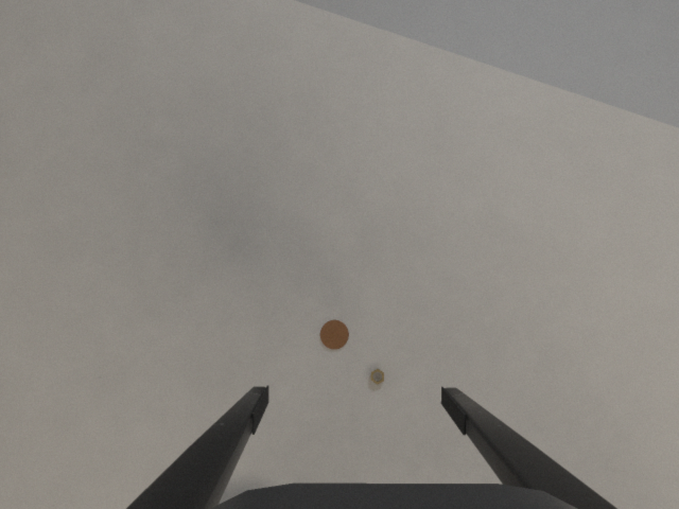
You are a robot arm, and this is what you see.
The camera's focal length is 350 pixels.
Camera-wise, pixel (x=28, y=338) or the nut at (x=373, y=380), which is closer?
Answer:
nut at (x=373, y=380)
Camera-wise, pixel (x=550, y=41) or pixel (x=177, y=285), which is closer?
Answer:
pixel (x=177, y=285)
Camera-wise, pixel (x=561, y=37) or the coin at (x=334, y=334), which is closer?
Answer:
coin at (x=334, y=334)
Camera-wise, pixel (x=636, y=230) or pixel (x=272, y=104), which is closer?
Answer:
pixel (x=636, y=230)
